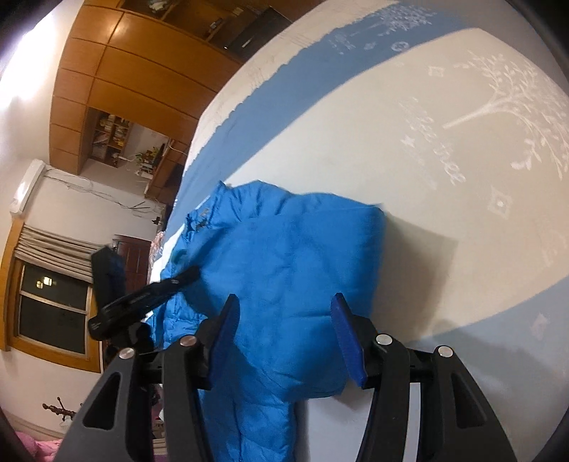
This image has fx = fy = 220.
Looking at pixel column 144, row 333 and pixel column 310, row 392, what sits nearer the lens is pixel column 310, row 392.
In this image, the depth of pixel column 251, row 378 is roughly 21.3 centimetres.
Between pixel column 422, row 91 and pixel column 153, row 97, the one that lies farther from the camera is pixel column 153, row 97.
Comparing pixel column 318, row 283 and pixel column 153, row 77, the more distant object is pixel column 153, row 77.
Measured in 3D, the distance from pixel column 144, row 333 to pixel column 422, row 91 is 45.8 centimetres.
